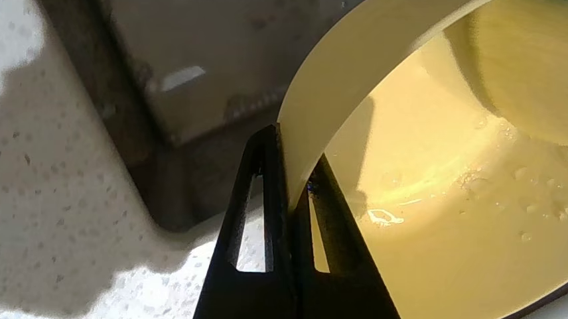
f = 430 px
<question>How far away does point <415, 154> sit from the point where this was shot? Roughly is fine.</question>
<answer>about 17 cm</answer>
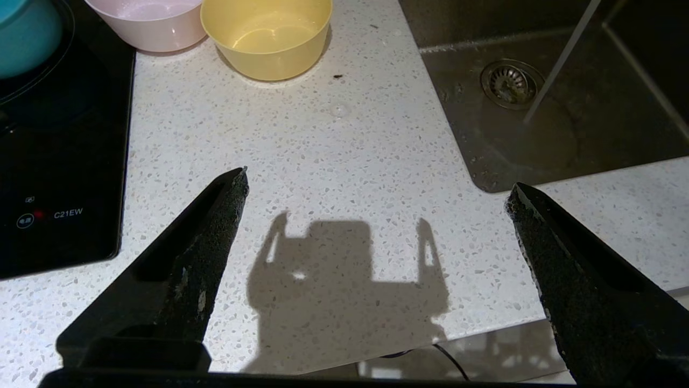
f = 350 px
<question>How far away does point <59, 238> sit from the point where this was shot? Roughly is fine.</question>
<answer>about 27 cm</answer>
